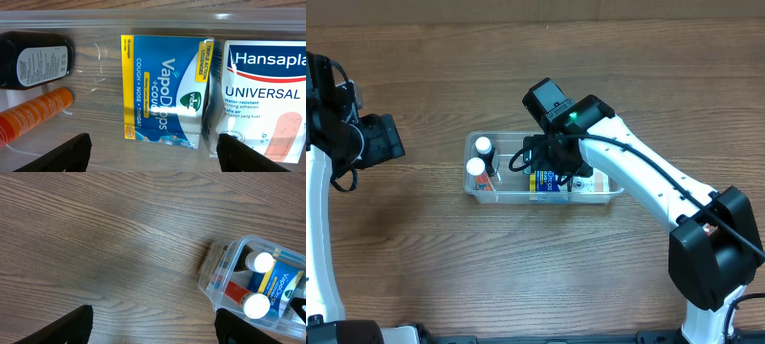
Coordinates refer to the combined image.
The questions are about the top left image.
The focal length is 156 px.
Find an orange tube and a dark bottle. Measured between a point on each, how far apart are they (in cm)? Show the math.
Orange tube: pixel (36, 114), depth: about 15.9 cm
Dark bottle: pixel (33, 60), depth: about 14.3 cm
Offset in the image plane: about 5.5 cm
Depth offset = 15.9 - 14.3 = 1.6 cm
Straight-line distance = sqrt(offset in the image plane^2 + depth offset^2) = sqrt(5.5^2 + 1.6^2) = 5.7 cm
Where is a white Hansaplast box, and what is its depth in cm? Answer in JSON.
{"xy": [263, 95], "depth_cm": 12.0}
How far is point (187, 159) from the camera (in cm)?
20.6
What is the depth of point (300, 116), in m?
0.12
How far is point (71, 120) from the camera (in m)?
0.22
